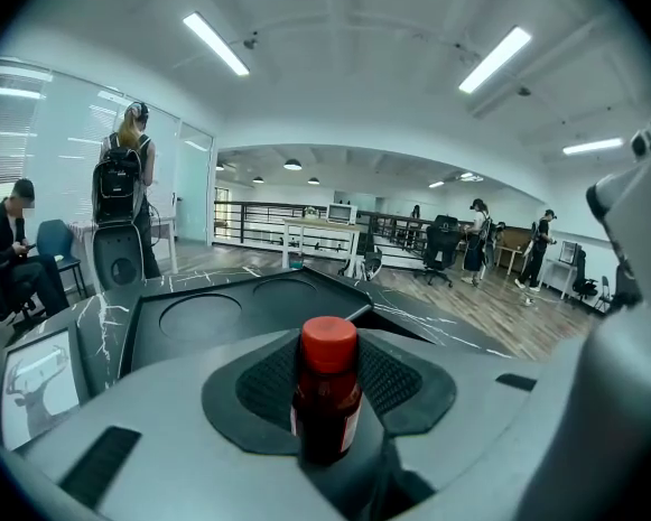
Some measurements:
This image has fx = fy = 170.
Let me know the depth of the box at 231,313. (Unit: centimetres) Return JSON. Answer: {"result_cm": 15.4}
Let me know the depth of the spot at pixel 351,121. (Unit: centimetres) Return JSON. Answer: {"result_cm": 244.9}
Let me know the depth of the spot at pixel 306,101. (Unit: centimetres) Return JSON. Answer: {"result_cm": 239.3}
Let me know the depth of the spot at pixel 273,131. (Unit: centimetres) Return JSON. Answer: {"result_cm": 262.1}
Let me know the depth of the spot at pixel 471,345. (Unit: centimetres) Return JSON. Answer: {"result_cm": 21.5}
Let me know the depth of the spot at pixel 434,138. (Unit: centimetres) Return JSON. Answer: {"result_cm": 235.6}
